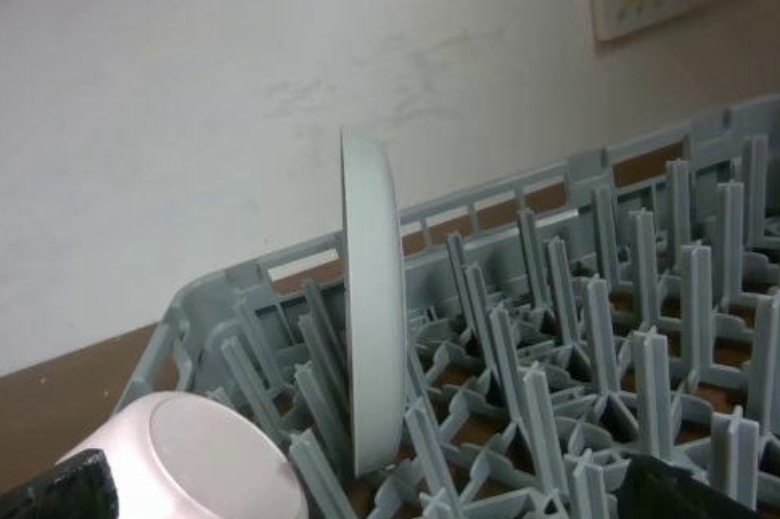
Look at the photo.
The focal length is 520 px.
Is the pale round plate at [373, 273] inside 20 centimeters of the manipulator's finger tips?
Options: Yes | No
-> Yes
